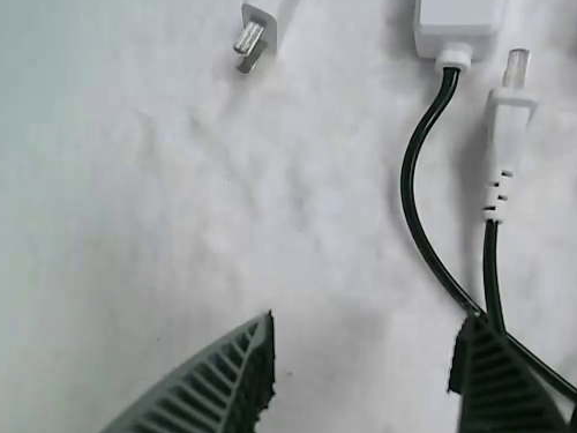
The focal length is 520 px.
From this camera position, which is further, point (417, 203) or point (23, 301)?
point (23, 301)

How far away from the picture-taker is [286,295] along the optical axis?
0.515 feet

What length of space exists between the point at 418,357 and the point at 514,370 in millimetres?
44

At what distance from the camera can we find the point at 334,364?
14.8cm

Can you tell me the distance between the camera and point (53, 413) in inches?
6.64

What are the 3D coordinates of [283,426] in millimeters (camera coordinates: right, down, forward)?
(-1, 59, 148)

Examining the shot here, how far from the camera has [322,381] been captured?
14.8 centimetres

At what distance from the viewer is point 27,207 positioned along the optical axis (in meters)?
0.191

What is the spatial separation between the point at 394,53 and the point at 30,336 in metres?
0.151

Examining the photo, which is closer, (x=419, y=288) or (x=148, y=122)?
(x=419, y=288)

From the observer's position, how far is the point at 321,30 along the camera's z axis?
0.579 ft

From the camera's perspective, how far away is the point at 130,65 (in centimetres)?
19.4

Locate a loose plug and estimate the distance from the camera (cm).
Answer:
(259,21), 16.7 cm

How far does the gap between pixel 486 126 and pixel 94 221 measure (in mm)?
131

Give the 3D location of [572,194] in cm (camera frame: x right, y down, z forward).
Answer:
(7.7, -0.6, 14.3)

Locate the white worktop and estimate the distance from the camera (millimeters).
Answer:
(85, 187), 186 millimeters

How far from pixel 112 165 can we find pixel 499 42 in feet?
0.433

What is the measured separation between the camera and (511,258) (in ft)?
0.468

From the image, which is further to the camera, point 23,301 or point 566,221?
point 23,301
